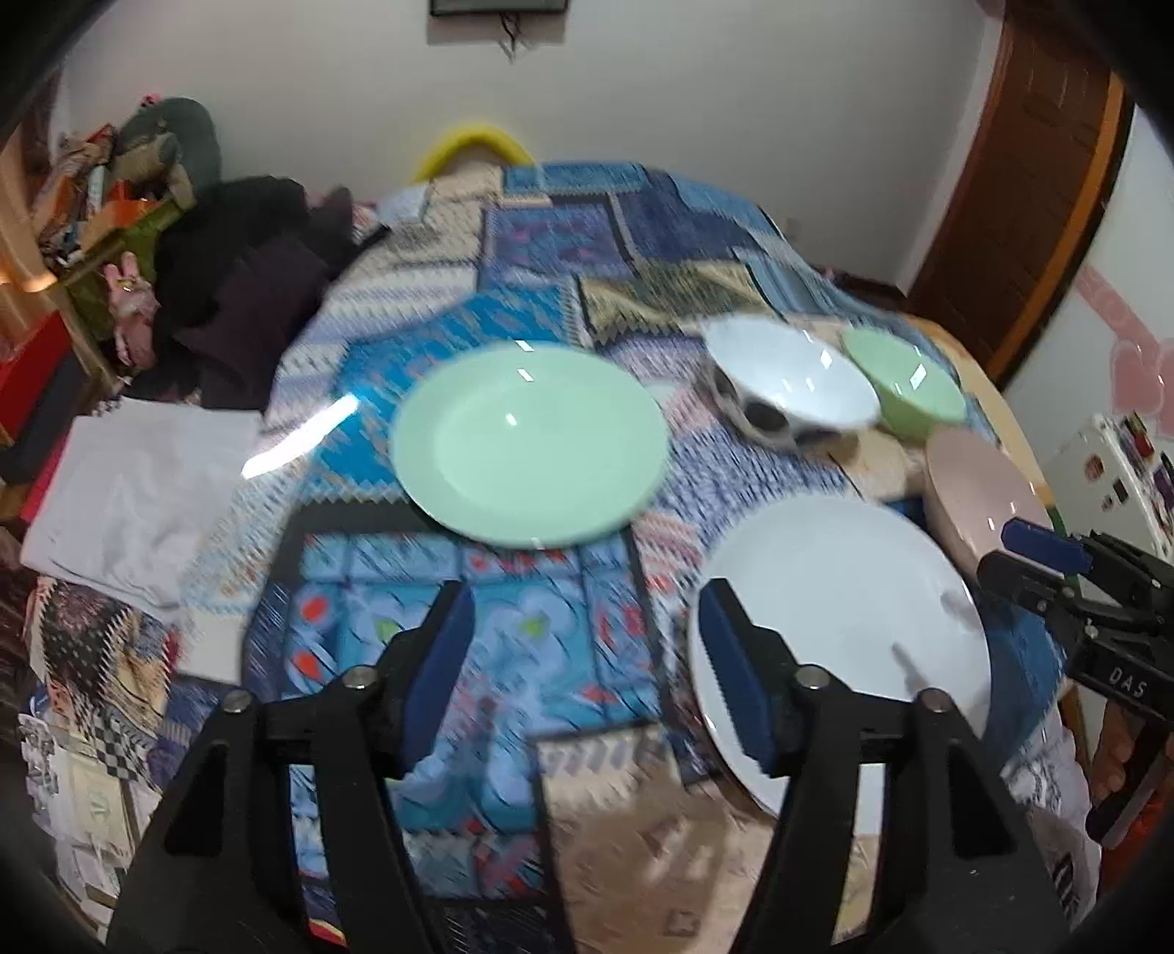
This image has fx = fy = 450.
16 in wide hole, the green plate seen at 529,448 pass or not yes
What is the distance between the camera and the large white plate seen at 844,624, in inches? 8.1 in
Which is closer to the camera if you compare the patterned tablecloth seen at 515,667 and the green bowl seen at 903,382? the patterned tablecloth
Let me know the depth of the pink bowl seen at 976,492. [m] 0.263 m
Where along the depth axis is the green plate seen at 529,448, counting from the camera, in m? 0.290 m
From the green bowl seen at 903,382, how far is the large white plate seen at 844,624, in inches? 11.7 in
